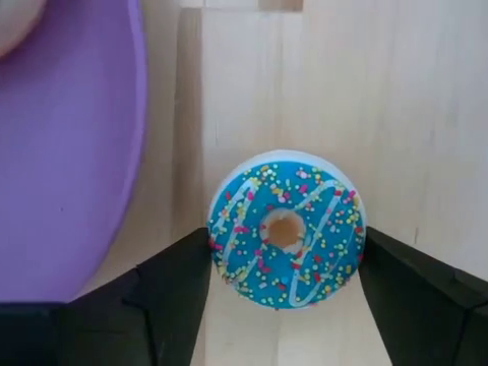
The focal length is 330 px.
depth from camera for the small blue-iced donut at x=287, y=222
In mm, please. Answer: It's about 93 mm away.
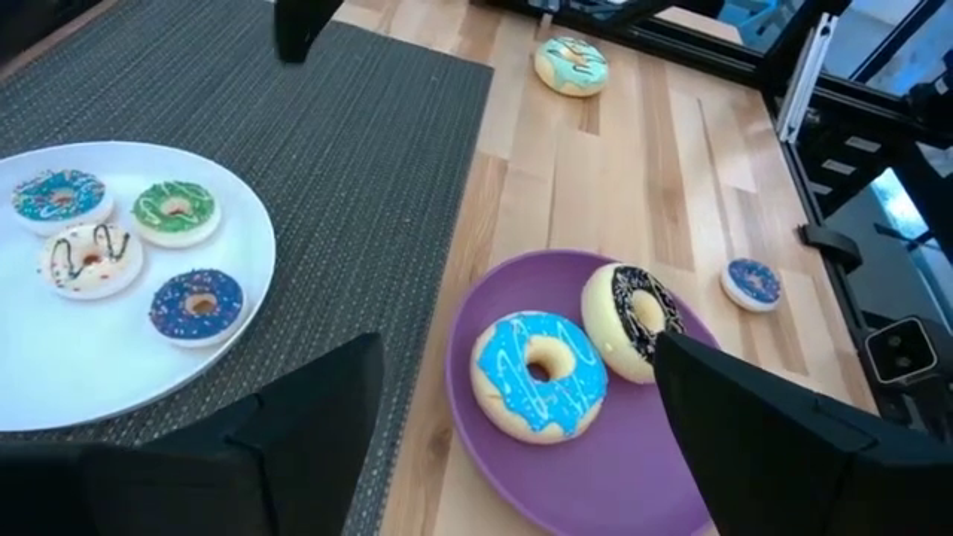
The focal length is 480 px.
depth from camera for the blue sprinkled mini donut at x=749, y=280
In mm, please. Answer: It's about 397 mm away.
